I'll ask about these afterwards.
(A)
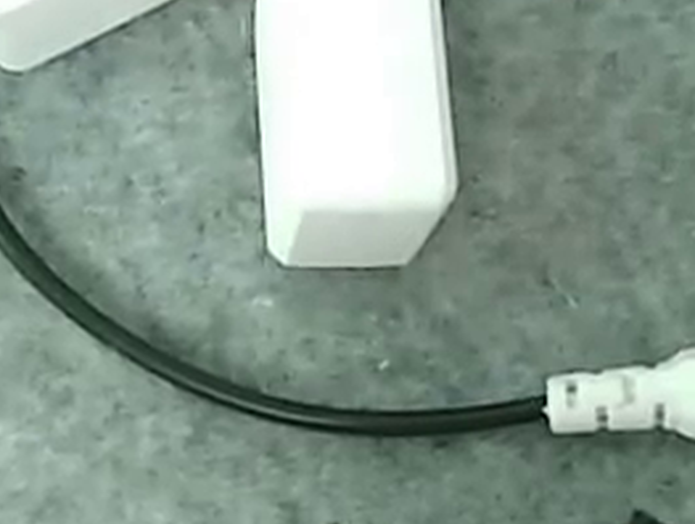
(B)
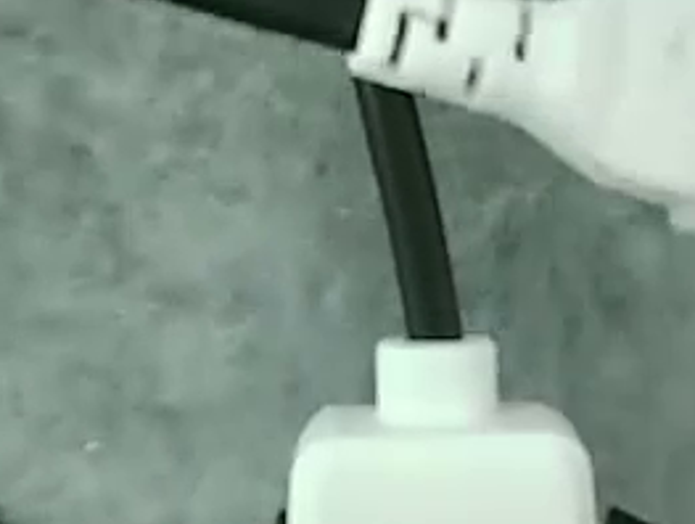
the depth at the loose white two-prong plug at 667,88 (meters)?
0.118 metres

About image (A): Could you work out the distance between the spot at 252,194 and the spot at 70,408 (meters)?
0.038 metres

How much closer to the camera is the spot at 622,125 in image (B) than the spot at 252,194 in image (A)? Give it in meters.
0.049 metres

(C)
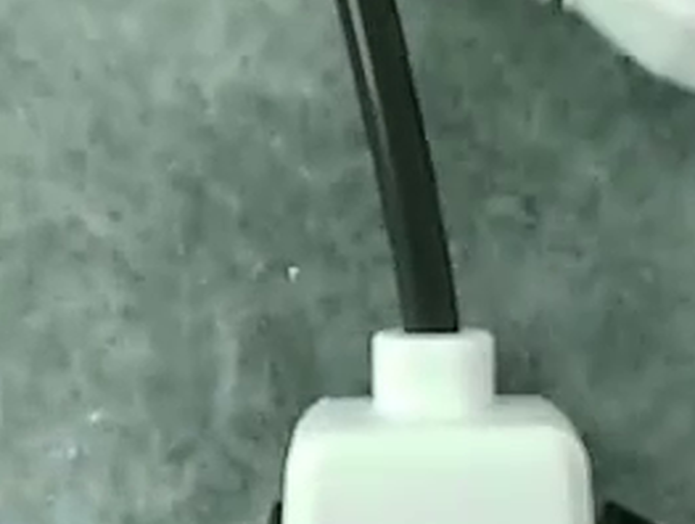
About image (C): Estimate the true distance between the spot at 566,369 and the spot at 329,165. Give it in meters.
0.032 metres

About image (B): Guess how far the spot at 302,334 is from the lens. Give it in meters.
0.166 metres

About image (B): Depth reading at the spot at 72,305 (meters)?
0.166 metres

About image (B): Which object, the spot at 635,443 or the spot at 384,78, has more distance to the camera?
the spot at 635,443

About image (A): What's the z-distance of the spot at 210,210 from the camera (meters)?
0.166 metres

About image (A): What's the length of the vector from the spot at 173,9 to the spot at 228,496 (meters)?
0.068 metres

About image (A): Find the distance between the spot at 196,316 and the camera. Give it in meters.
0.162 metres

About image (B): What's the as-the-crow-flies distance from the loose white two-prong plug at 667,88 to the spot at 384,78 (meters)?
0.028 metres

